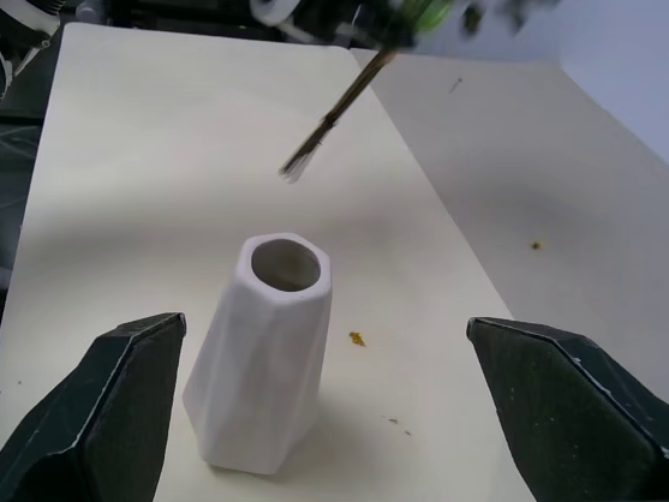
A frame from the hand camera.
A grasp on the taller vase requires a jaw opening of about 2.4 inches.
The depth of the taller vase is 9.0 inches.
